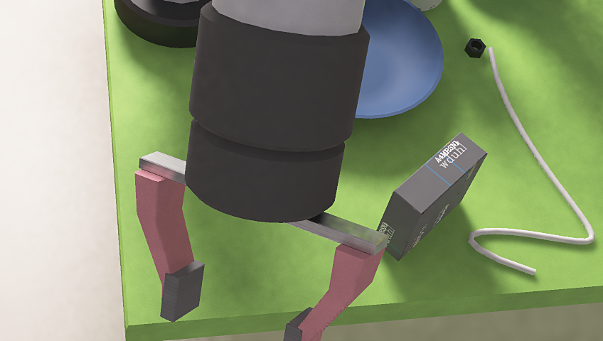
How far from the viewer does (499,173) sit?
0.81m

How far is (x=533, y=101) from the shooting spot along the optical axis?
862mm

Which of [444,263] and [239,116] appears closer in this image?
[239,116]

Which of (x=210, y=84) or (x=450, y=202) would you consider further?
(x=450, y=202)

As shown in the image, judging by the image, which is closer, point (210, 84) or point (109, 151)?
point (210, 84)

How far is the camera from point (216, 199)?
1.374ft

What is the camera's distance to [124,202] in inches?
29.12

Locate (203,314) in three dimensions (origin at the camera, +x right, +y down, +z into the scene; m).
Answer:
(-0.071, 0.104, 0.698)

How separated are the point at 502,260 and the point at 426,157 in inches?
4.34

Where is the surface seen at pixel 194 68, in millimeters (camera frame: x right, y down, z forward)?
(-47, -45, 420)

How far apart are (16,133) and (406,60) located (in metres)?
0.85

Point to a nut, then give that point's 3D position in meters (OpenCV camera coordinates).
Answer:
[476,45], at (0.161, -0.115, 0.886)

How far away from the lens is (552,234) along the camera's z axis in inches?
30.69

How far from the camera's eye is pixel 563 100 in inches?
34.21

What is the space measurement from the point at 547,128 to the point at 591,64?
0.322 ft

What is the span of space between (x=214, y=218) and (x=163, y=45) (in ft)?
0.57

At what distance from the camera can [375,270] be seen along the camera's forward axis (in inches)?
17.37

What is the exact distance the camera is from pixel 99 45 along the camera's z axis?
5.349 feet
